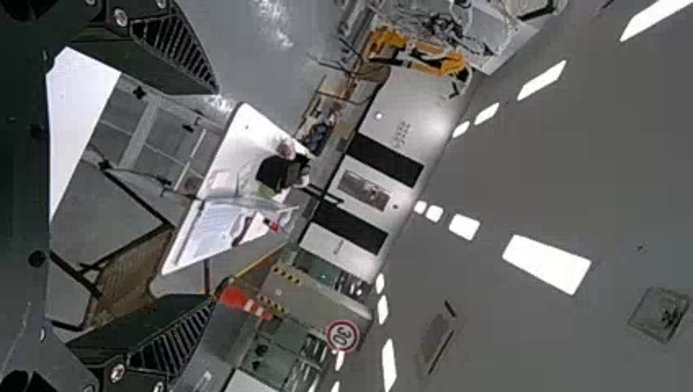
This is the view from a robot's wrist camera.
Find the depth of the spot at pixel (316, 46). Measure in feet. Answer: 12.3ft.
How much distance separates the camera from the round red-rimmed sign at pixel (342, 337) in feet? Answer: 16.6ft.
What's the camera depth reading for the spot at pixel (612, 224) in feet? Answer: 7.7ft.
Find out if the spot at pixel (623, 59) is farther than 5ft from the camera Answer: Yes.
So how far away from us is the spot at pixel (581, 41) in this picture in feet? Answer: 14.6ft.
Depth estimate for the spot at pixel (389, 198), please. Measure in feet. Answer: 31.7ft.
Work out which of the spot at pixel (615, 247) and the spot at pixel (556, 72) is closer to the camera. Answer: The spot at pixel (615, 247).
I'd like to know the distance between the spot at pixel (615, 247) and the round red-rimmed sign at pixel (342, 337). Measure in feet. Answer: 12.3ft.
